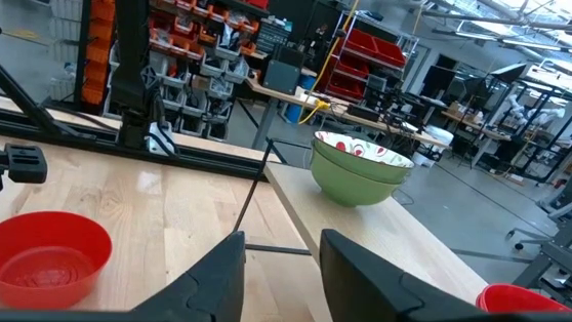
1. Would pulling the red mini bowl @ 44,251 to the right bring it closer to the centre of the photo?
yes
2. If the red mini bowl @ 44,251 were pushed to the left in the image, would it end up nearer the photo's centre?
no
